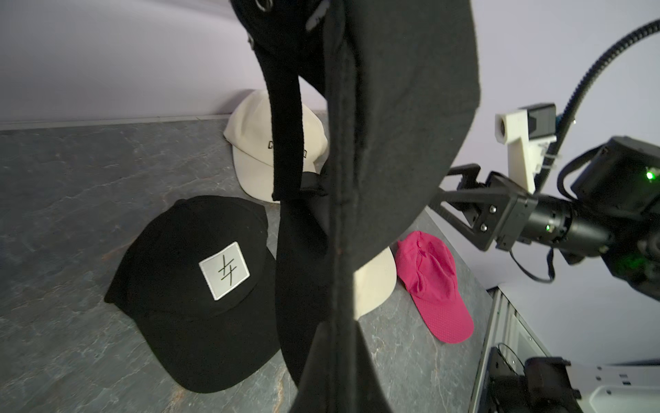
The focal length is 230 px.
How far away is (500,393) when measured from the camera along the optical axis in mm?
455

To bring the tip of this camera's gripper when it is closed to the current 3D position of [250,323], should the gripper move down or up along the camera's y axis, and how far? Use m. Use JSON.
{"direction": "down", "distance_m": 0.092}

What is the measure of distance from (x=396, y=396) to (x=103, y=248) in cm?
45.5

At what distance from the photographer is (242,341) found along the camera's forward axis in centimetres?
28.1

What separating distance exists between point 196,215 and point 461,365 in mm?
562

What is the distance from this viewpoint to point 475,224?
240mm

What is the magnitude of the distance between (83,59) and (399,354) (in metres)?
0.630

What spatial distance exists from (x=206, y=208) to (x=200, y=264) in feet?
0.229

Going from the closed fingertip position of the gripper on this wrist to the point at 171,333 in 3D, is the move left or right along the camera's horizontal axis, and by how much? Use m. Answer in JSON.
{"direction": "left", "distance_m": 0.178}

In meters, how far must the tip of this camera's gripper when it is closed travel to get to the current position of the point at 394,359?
0.387

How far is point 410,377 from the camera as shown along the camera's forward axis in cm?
40.4

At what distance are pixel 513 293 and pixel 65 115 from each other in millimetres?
1081

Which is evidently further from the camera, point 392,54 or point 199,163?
point 199,163

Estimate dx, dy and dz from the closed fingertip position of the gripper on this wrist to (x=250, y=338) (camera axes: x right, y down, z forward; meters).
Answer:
(-0.101, 0.106, 0.191)

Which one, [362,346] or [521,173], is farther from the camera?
[521,173]

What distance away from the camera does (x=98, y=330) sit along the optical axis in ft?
0.788

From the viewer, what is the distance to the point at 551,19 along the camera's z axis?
47.4 cm

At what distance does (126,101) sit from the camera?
1.212 ft

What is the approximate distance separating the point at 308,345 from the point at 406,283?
1.329 feet

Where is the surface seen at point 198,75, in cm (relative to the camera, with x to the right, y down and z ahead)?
(-24.0, -21.4, 41.3)

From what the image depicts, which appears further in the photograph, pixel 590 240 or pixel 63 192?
pixel 63 192

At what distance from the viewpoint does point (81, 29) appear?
28.5cm

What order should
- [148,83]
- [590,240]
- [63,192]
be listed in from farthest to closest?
1. [148,83]
2. [63,192]
3. [590,240]

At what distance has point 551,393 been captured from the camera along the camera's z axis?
1.235 feet

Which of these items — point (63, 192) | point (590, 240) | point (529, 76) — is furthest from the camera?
point (529, 76)

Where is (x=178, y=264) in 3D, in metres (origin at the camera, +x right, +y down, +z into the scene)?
(-0.169, 0.062, 0.254)

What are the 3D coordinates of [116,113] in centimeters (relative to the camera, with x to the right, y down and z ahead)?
(-34.7, -13.5, 37.1)
